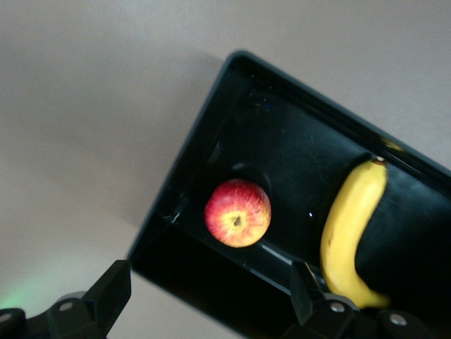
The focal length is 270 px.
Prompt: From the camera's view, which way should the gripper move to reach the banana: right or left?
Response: Right

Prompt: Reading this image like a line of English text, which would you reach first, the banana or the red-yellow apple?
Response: The red-yellow apple

